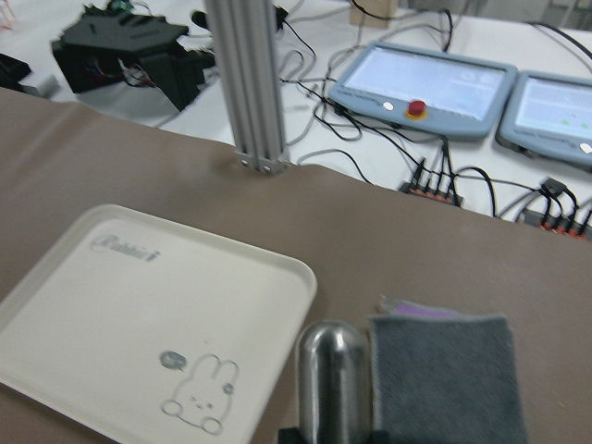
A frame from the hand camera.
[request] what depth is point column 202, row 111 at
In centimeters, please. No need to be exact. Say it as you would aloud.
[reply] eighty-four centimetres
[request] Say the depth of point column 421, row 245. In centimeters, please. No need to be exact. Say it as you would aloud.
[reply] forty-seven centimetres
[request] how far point column 113, row 383 from point column 537, row 420
In centimeters, please. No need to be exact. Say it as you would aloud.
[reply] thirty-seven centimetres
[request] How far apart are point column 421, row 245 and point column 202, row 111 in real space, point to point? In centimeters, please. No need to be exact. Say it as you would aloud.
[reply] fifty-five centimetres
